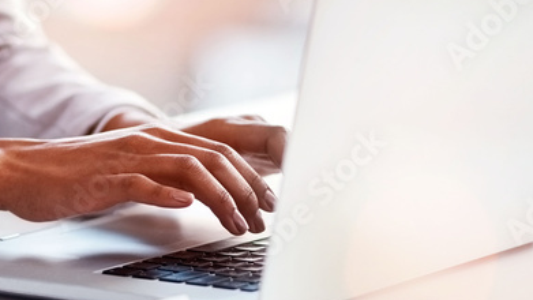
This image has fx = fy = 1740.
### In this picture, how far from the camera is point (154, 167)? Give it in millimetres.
About 957 mm

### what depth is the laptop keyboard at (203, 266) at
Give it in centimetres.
About 92.0 cm

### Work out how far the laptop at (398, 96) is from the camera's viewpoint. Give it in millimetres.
About 872 mm

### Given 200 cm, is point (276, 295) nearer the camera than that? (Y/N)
Y

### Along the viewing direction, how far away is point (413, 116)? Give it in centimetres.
About 88.8 cm

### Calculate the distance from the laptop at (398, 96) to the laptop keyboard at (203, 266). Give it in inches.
About 5.7 in

